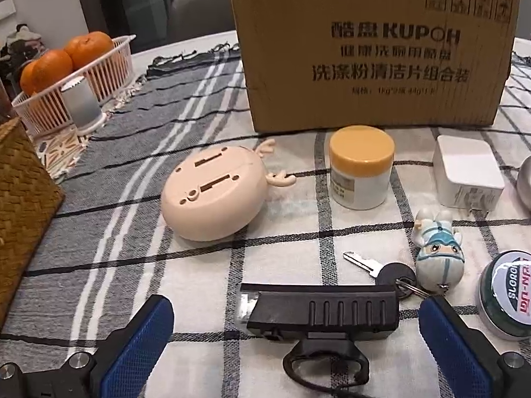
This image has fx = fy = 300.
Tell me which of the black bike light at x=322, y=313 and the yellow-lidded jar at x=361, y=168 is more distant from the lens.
the yellow-lidded jar
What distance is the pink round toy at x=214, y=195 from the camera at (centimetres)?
roughly 16.0 cm
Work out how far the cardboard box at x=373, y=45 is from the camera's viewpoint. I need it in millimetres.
roughly 188 mm
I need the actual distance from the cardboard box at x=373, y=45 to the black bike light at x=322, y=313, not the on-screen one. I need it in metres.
roughly 0.181 m
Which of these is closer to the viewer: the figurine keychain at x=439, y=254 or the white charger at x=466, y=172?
the figurine keychain
